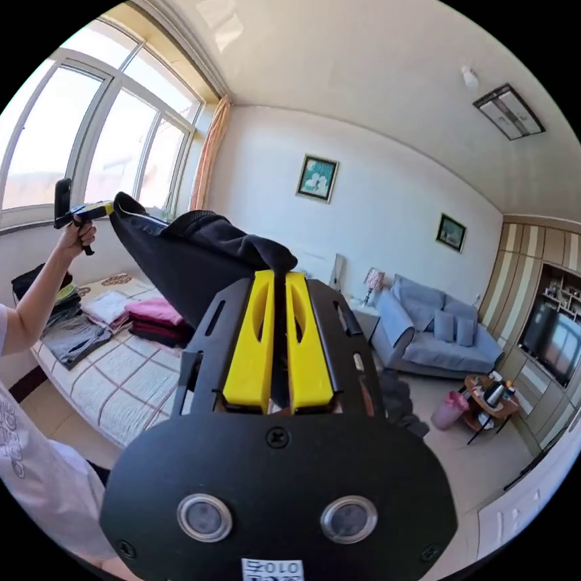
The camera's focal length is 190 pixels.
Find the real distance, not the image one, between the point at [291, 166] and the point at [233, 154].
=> 1.07 m
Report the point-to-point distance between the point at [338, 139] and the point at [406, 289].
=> 2.80 m
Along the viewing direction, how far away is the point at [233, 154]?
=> 2.71 m
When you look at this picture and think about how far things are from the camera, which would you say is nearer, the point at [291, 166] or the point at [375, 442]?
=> The point at [375, 442]
